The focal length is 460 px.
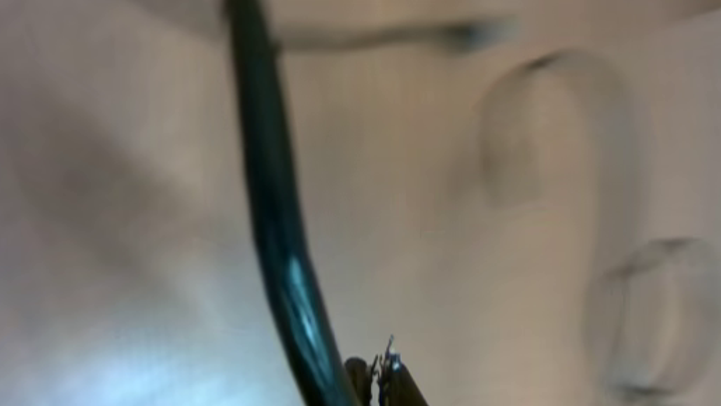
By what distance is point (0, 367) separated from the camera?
153mm

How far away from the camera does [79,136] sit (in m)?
0.171

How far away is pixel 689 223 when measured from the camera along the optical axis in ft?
1.519

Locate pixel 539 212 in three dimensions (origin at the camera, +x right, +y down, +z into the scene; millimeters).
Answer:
(134, 7, 333)

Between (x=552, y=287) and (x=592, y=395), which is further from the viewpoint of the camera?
(x=592, y=395)

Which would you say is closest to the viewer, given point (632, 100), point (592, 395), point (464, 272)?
point (464, 272)

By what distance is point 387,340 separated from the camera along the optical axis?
246 millimetres

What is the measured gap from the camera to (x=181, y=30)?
0.635ft

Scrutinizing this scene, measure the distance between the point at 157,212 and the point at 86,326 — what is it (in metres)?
0.049

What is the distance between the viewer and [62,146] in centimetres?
16.8

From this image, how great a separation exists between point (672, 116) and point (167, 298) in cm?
51.5

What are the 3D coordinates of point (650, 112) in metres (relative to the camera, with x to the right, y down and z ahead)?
(0.297, -0.093, 0.453)

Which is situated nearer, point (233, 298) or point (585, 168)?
point (233, 298)

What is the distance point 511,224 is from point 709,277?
0.300m

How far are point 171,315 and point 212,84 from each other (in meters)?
0.098

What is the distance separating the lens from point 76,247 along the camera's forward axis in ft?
0.551

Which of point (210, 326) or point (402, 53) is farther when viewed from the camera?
point (402, 53)

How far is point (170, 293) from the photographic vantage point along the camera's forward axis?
18.5 cm

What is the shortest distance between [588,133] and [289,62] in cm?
27.8

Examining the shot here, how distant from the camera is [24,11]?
0.164 meters

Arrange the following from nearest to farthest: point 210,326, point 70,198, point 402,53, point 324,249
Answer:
point 70,198, point 210,326, point 324,249, point 402,53

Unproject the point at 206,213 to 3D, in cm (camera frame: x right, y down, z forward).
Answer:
(-6.5, 0.5, 19.5)

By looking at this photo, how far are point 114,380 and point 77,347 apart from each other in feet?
0.059
